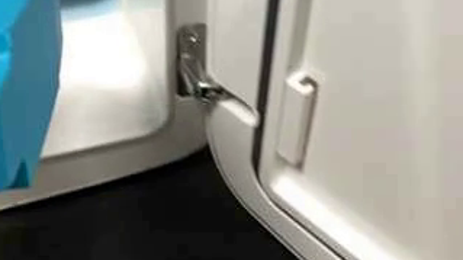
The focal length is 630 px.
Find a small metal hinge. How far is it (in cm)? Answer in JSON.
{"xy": [198, 86], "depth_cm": 22.3}
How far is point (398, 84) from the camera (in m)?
0.163
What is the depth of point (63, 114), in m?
0.255
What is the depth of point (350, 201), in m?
0.198
